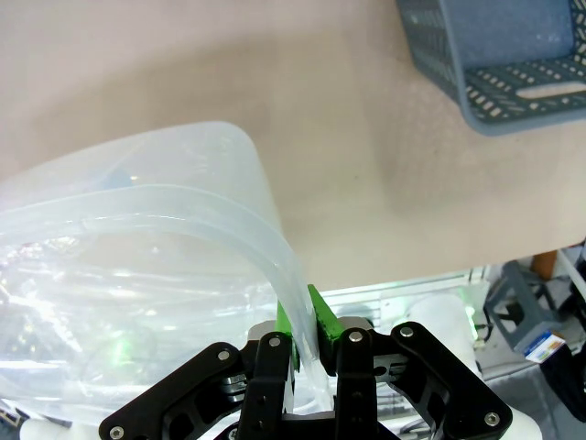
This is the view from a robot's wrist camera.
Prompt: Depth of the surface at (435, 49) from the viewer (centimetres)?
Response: I'd estimate 18.9 cm.

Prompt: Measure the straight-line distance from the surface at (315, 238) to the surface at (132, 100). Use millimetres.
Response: It's about 246 mm.

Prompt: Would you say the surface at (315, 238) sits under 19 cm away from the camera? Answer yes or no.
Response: no

